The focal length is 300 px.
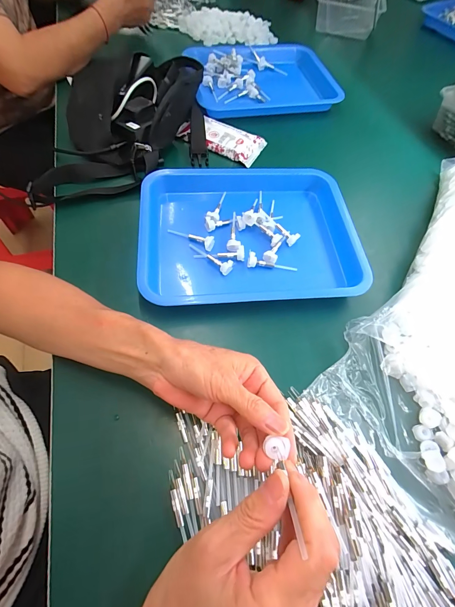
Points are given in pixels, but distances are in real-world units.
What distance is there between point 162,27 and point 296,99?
0.402m

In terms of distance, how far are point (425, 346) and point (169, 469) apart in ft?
1.016

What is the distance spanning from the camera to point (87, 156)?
453mm

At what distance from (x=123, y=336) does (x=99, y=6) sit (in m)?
0.665

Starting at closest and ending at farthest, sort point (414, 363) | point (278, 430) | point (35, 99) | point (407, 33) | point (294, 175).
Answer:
point (278, 430) → point (414, 363) → point (294, 175) → point (35, 99) → point (407, 33)

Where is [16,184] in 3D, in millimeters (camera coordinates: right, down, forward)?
(-523, -294, 748)

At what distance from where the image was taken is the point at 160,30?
27.42 inches

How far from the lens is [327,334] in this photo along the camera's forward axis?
1.227 ft

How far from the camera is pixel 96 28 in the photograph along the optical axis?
0.564m

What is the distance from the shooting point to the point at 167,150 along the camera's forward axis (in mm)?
484

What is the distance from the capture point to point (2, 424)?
353mm

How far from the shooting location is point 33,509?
330 millimetres

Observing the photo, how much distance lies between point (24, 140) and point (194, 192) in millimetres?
528

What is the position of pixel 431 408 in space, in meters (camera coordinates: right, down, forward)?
(0.215, 0.110, 0.317)

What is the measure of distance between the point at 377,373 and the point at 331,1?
928 mm

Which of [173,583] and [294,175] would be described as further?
[294,175]

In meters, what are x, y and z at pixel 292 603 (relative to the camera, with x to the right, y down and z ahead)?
(0.030, 0.139, 0.140)

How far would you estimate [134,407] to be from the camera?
304 mm

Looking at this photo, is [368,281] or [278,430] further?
[368,281]

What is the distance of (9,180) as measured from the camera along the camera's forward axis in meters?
0.741

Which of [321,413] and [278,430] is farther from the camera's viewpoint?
[321,413]

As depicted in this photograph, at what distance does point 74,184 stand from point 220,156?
230 millimetres

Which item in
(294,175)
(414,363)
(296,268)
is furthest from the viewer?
(294,175)
